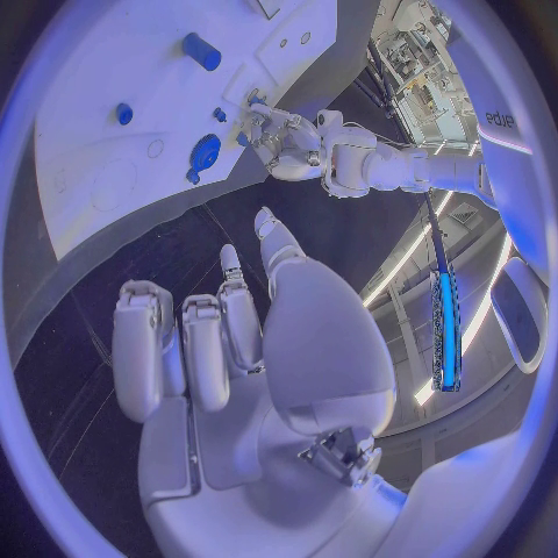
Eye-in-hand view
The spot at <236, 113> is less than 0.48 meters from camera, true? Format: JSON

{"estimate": true}

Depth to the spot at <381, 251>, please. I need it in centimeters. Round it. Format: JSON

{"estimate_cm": 118}

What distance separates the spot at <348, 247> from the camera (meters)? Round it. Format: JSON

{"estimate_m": 1.12}

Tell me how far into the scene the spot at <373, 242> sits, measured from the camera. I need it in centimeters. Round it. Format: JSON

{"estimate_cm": 115}

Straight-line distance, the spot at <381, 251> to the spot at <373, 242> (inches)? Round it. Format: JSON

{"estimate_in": 5}

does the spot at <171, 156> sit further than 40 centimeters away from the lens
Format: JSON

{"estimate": false}

